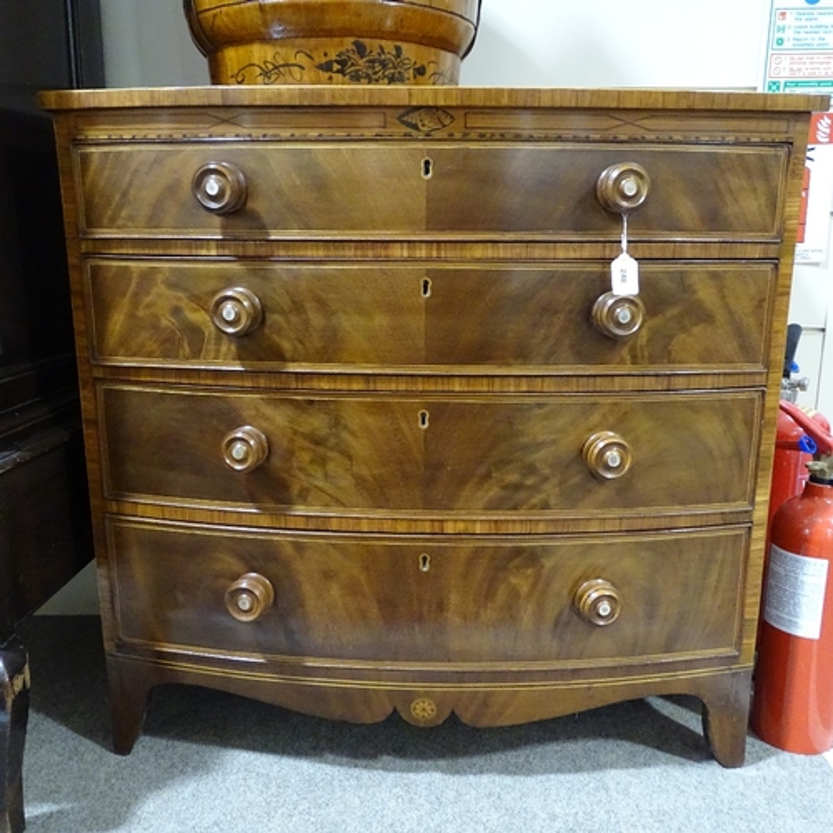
Operator: Guess how far the top drawer located at (425, 192) is from the lens.
Robot: around 146 cm
Operator: Roughly how long would you say the bottom drawer located at (428, 593) is?
Robot: around 85 cm
Operator: Width of the string on tag please.
Robot: around 4 cm
Operator: The string on tag located at (625, 267) and the top drawer located at (425, 192): distance?
Robot: around 27 cm
Operator: Need to know how long the top drawer located at (425, 192) is before moving on.
Robot: around 89 cm
